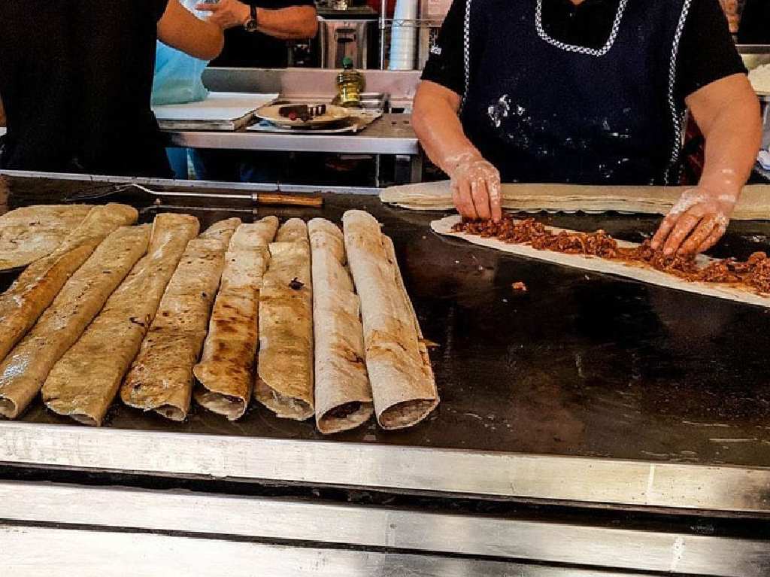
**For my depth test, please say which of the white plate at pixel (298, 123) and the spot at (741, 421) is the farther object.**
the white plate at pixel (298, 123)

**From the camera, how far is the rolled tortilla at pixel (389, 327)? A rough figure will do.**
1.5 m

**distance camera the spot at (695, 76)
A rough figure will do.**
2.0 m

**Where along the depth axis is the spot at (557, 171), counting from the camera? A rough figure will do.**
2.1 m

**From the camera, how far is the spot at (756, 211)? A rough figure will do.**
1.9 m

